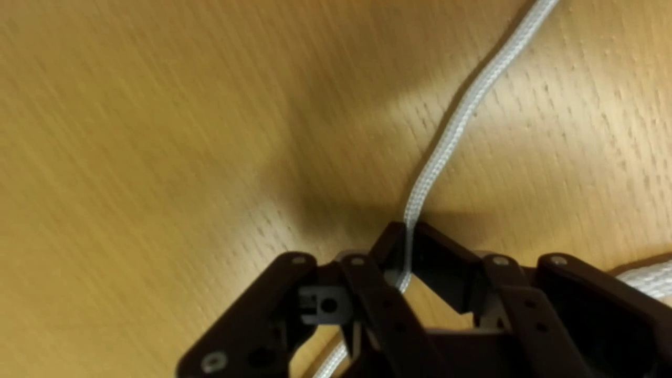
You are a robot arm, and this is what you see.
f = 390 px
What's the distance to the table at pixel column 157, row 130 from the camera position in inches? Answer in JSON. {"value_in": 6.0}
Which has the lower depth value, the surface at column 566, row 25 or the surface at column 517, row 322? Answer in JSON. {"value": "surface at column 517, row 322"}
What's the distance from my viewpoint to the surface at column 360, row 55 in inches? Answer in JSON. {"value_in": 5.7}
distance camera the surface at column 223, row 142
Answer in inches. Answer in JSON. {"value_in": 6.1}
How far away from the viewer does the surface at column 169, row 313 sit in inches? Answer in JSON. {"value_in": 7.0}
